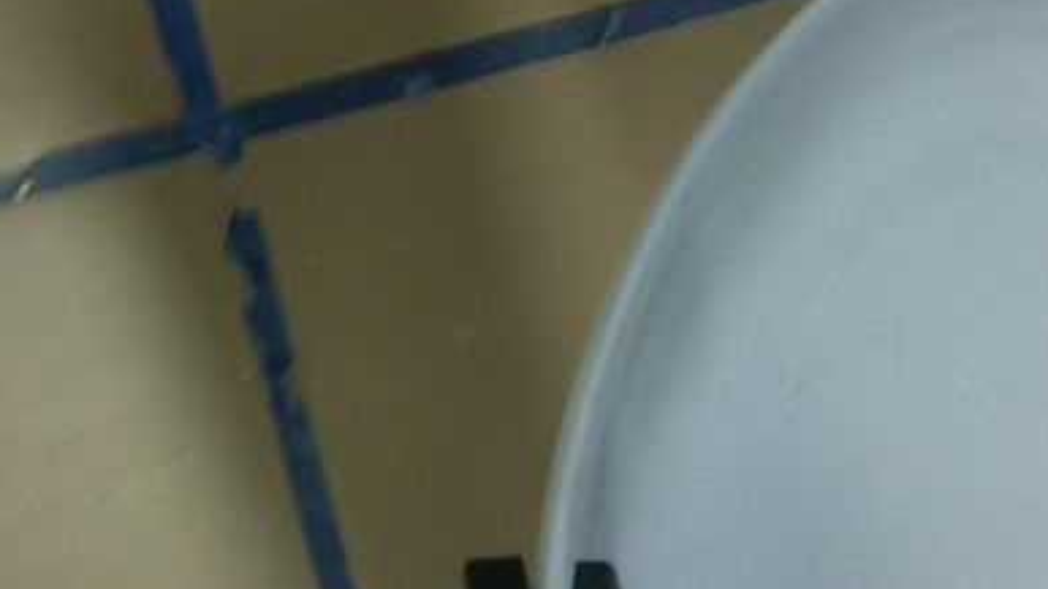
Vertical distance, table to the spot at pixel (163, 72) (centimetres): 0.0
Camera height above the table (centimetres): 32.3
